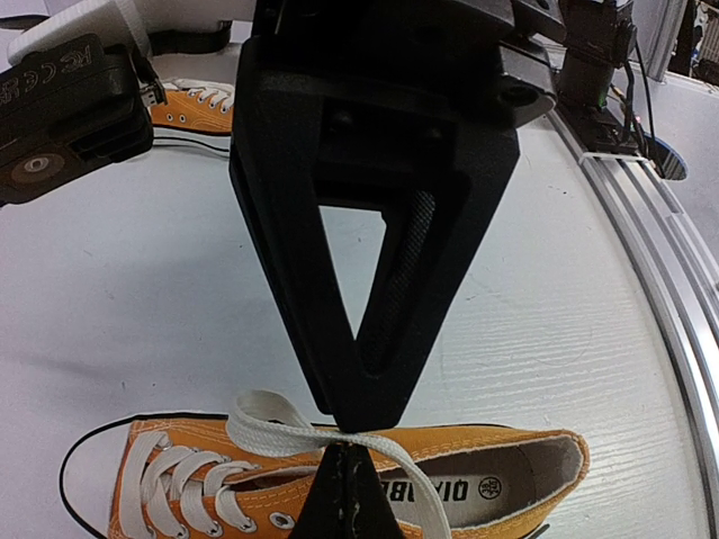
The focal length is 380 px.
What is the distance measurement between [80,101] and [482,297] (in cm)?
23.9

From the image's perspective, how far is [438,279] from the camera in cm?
8.6

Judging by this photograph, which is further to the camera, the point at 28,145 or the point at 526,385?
the point at 526,385

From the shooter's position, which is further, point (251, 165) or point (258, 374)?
point (258, 374)

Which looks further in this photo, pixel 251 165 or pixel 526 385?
pixel 526 385

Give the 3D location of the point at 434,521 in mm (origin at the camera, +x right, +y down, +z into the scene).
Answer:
(25, 81, 104)

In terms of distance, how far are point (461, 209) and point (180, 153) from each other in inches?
15.02

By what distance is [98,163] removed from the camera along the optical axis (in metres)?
0.089

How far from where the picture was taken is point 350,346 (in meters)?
0.082

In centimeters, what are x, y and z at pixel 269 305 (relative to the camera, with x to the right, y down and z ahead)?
(-5.9, 2.4, 24.8)

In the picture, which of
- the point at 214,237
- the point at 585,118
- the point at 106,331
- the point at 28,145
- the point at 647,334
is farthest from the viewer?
the point at 585,118

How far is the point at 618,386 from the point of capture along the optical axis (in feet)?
0.649

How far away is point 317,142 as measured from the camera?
0.068 m

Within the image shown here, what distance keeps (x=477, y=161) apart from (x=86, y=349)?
0.283 metres

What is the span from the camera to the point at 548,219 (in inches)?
11.37

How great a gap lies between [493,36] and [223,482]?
0.166m

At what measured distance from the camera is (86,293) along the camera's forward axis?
26.1cm

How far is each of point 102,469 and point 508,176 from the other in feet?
0.675

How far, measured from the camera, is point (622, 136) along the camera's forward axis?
33.2 cm

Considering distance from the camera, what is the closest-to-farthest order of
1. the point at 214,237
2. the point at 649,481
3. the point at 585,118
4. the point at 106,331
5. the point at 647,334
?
1. the point at 649,481
2. the point at 647,334
3. the point at 106,331
4. the point at 214,237
5. the point at 585,118

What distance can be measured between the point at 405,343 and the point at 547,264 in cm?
21.6

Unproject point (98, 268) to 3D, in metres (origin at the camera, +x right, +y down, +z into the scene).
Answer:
(-0.224, 0.000, 0.277)

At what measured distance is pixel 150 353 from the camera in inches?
8.93
